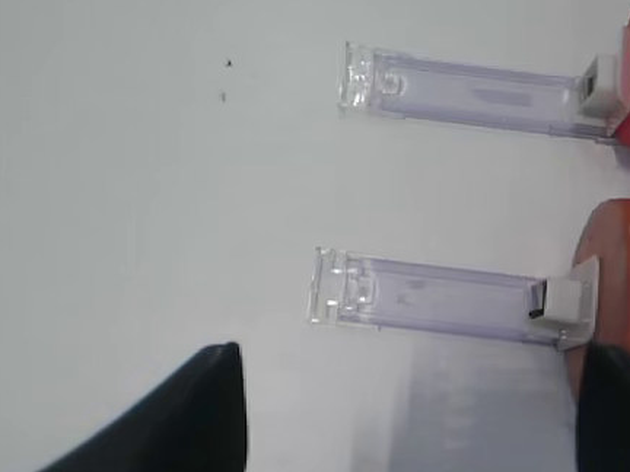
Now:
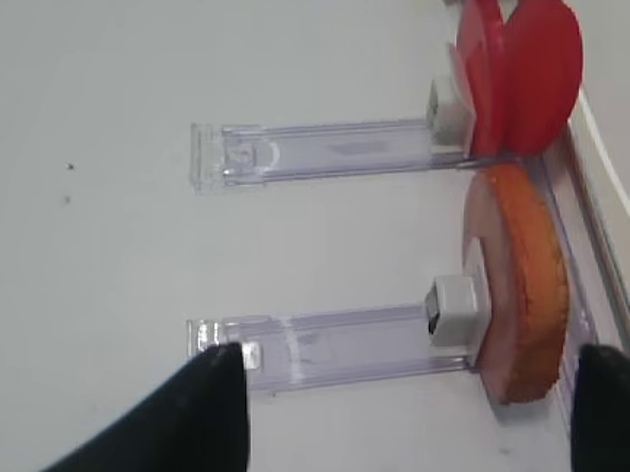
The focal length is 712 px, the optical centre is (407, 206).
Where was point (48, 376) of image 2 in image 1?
[195, 267]
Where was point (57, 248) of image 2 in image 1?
[212, 146]
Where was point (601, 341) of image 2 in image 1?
out of view
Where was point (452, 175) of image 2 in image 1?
[590, 147]
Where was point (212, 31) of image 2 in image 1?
out of view
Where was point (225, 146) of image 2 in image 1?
[373, 70]
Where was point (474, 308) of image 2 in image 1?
[579, 318]
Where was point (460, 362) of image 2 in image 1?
[550, 341]
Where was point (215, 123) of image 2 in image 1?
[367, 44]
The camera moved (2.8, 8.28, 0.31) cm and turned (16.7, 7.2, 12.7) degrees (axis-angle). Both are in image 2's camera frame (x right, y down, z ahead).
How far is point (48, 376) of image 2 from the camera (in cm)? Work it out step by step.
Same point in image 1: (195, 267)
Lens distortion: small
Without the rotation = (195, 267) rotated by (-16.7, -7.2, -12.7) degrees = (117, 559)
Shift in y = 559 - 376 = 183 px
Pixels from centre = 559 - 206 = 353 px
Depth = (focal length * move down - pixels from centre * move ahead) / shift = (712 * 8.28 - 353 * 0.31) / 183 = (5895.36 - 109.43) / 183 = 5785.93 / 183 = 31.6 cm
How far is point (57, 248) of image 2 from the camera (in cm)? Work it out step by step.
Same point in image 1: (212, 146)
Lens distortion: small
Without the rotation = (212, 146) rotated by (-16.7, -7.2, -12.7) degrees = (120, 415)
Shift in y = 415 - 248 = 167 px
Pixels from centre = 415 - 206 = 209 px
Depth = (focal length * move down - pixels from centre * move ahead) / shift = (712 * 8.28 - 209 * 0.31) / 167 = (5895.36 - 64.79) / 167 = 5830.57 / 167 = 34.9 cm
